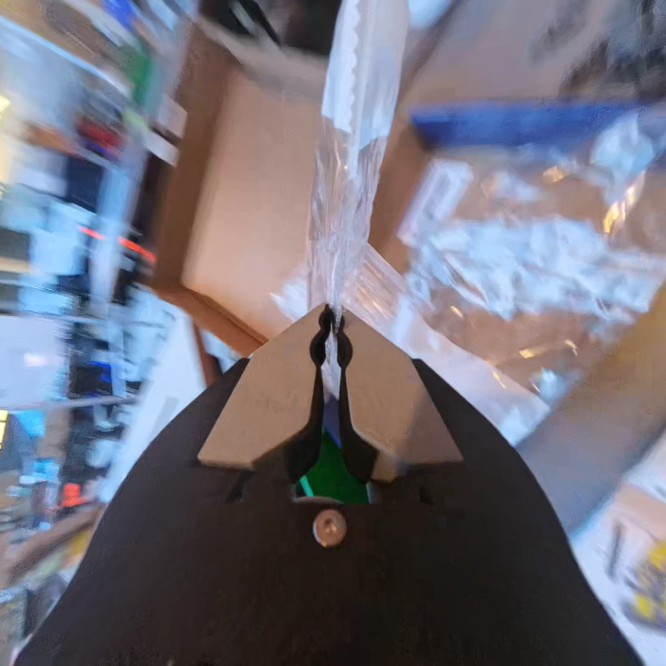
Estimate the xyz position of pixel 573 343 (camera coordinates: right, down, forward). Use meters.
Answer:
(0.139, 0.006, 0.161)

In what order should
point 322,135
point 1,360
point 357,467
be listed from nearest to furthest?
point 357,467 → point 322,135 → point 1,360

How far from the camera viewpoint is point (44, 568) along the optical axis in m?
0.905

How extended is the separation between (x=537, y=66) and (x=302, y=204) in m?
0.250

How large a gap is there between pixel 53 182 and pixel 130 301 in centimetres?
148.6

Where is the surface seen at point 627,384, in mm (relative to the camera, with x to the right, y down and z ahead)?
(206, 36, 195)

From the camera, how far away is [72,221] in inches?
124.76

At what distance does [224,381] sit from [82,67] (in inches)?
223.54

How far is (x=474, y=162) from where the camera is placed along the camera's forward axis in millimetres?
274

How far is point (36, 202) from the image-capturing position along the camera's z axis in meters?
3.181

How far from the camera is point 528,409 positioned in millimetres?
171

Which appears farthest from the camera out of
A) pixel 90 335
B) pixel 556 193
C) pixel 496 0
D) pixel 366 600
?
pixel 90 335

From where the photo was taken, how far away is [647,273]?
143mm

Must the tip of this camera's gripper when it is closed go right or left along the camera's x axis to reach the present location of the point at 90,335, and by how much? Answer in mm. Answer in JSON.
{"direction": "left", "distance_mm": 2620}

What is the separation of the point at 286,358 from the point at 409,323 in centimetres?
17.6

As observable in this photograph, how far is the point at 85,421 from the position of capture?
263.2 centimetres

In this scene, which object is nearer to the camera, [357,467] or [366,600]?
[366,600]

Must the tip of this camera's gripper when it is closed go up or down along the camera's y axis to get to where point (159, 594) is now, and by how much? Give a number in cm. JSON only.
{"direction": "down", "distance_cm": 5.5}

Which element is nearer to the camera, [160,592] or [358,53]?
[160,592]

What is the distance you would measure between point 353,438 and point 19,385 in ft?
10.036

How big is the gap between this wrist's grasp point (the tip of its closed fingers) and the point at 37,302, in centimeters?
540.1

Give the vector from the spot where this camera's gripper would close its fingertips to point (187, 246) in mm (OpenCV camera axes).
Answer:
(-216, -114, 262)

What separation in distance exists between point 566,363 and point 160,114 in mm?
1673

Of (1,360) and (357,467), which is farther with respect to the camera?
(1,360)

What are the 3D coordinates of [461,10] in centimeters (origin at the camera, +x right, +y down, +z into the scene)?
(14.0, -35.1, 30.3)

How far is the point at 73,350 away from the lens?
272.9cm

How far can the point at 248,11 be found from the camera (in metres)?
1.681
